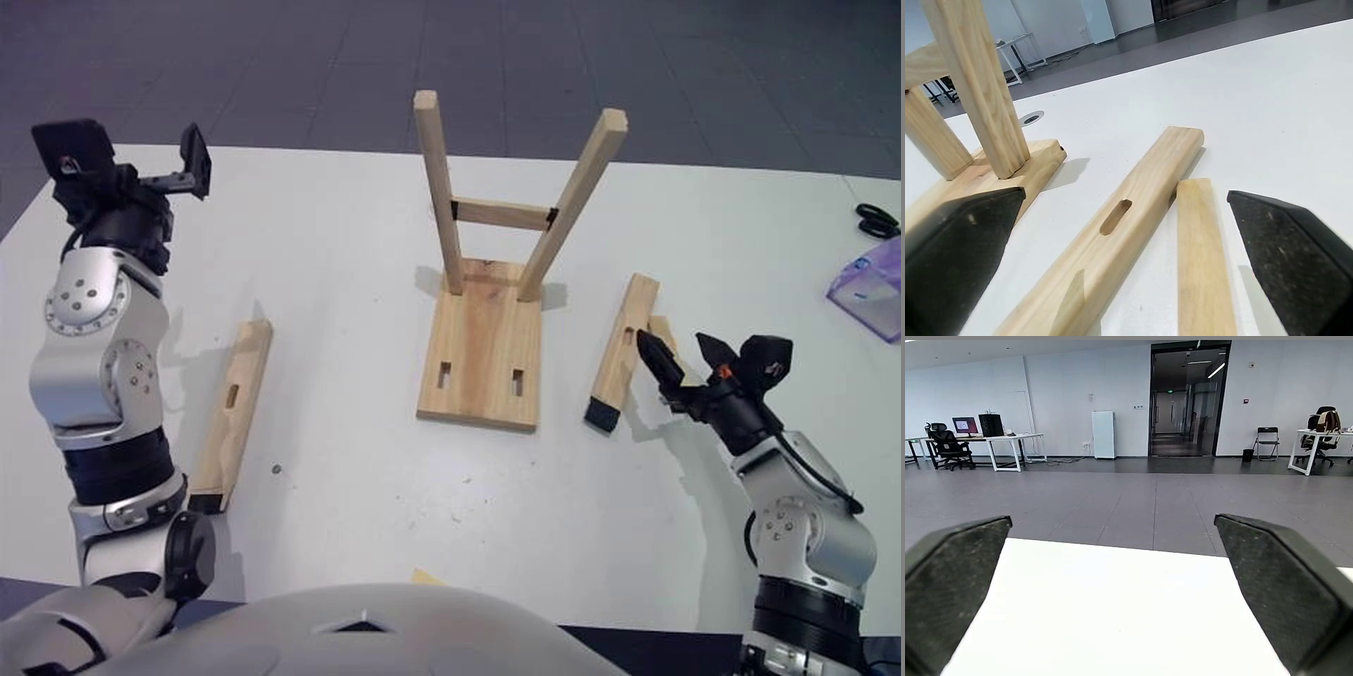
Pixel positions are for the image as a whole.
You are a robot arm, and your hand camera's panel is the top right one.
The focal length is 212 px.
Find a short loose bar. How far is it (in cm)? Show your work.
Pixel: (1202, 253)
Edges: (1178, 259), (1224, 256)
Apparent size = √((1224 − 1178)² + (259 − 256)²) = 46 px
Real size ≈ 2.5 cm
Distance from the camera = focal length × real size / apparent size = 212 × 2.5 / 46 = 11.5 cm
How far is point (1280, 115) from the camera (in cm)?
20.1
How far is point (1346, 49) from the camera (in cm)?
25.9
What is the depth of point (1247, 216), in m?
0.085
